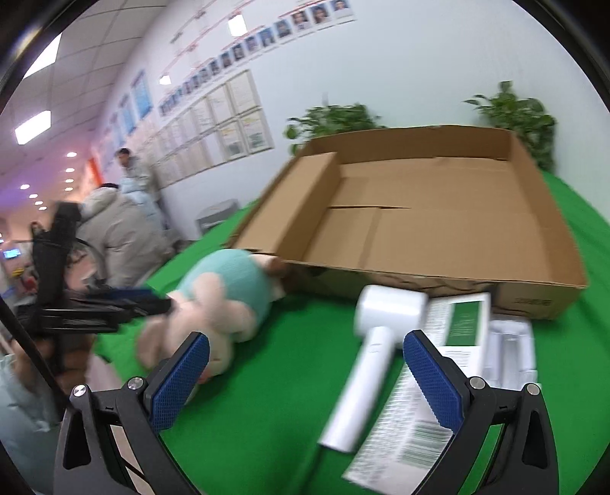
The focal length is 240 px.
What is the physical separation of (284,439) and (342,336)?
0.401 ft

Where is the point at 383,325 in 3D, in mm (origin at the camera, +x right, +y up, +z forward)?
(71, -55, 195)

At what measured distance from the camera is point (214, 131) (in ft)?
5.88

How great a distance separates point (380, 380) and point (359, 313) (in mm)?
66

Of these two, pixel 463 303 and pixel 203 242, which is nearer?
pixel 463 303

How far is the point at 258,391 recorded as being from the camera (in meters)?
0.20

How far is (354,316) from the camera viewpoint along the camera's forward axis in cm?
25.4

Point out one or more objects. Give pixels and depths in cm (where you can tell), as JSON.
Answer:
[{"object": "flat printed carton", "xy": [406, 415]}, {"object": "smooth white hair dryer", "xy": [377, 342], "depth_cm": 18.4}]

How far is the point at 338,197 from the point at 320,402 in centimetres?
34.4

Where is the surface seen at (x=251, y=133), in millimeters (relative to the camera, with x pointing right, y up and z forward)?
(-407, 1027, 1619)

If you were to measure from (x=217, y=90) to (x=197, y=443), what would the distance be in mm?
2228

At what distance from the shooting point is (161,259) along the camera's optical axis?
1424mm

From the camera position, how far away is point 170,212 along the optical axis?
2.98m

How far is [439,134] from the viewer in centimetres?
37.6

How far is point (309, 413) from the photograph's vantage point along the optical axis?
0.17 metres

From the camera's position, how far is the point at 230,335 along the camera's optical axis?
0.22 metres

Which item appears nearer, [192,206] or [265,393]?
[265,393]

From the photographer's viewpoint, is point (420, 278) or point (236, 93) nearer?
point (420, 278)
